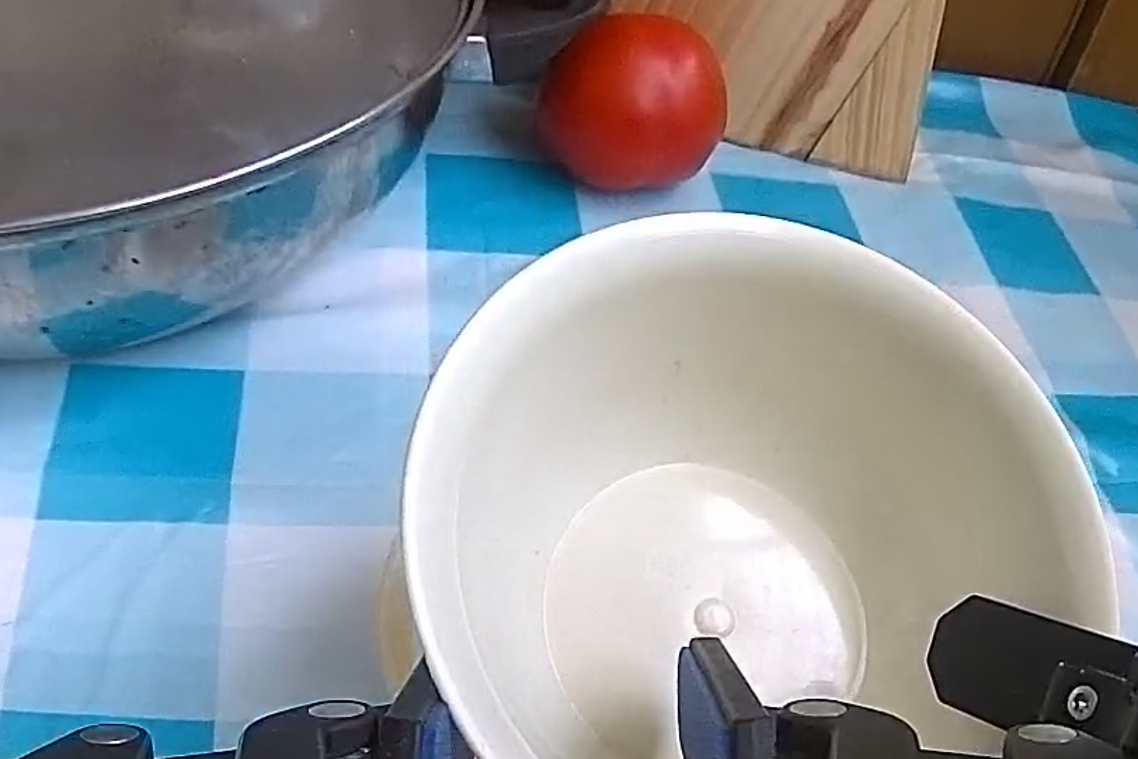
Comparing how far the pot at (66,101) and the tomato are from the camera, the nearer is the pot.
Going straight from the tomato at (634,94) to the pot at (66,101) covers 8 inches.
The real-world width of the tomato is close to 3 inches.
